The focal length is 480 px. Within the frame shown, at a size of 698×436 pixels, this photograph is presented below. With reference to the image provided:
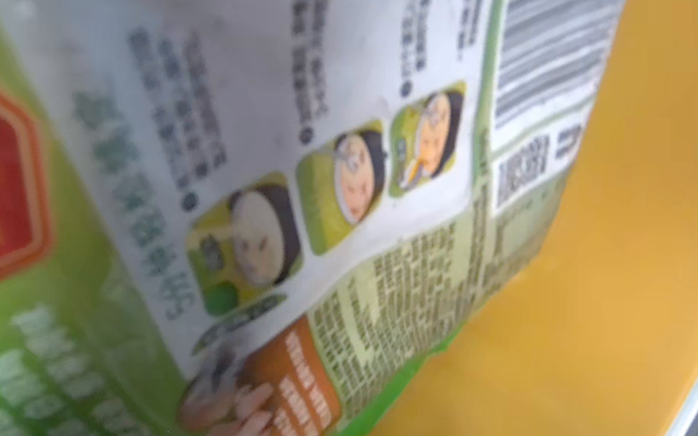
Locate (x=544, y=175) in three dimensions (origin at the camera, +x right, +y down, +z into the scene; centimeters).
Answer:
(4.0, -0.7, 10.4)

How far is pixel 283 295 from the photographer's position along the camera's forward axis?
7.5 cm

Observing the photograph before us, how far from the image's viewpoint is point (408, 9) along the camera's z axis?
0.067 m

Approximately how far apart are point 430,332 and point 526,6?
60 millimetres

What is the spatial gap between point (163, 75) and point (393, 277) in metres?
0.052

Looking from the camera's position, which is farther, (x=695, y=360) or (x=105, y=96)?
(x=695, y=360)

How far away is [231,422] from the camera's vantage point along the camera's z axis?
0.079 m

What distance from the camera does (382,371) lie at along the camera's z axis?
10.2 centimetres

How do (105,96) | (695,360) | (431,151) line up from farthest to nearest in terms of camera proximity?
(695,360), (431,151), (105,96)

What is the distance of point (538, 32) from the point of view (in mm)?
82

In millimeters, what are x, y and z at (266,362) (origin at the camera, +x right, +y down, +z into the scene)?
(-14, 23, 79)

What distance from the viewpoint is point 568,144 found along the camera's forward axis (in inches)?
4.13

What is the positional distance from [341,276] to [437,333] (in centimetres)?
3.8

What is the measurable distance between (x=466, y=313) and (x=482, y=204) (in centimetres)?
2.8

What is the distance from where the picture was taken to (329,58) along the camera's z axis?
63 millimetres

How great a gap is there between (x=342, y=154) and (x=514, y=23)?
0.033 meters

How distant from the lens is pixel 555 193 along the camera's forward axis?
0.113m

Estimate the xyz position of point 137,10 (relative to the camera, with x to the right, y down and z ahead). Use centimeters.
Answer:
(-2.2, -1.9, 5.1)

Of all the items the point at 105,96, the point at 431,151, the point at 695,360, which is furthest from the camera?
the point at 695,360

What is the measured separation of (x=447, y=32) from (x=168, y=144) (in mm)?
41

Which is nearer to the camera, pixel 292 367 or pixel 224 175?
pixel 224 175

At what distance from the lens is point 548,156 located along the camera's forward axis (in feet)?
0.334
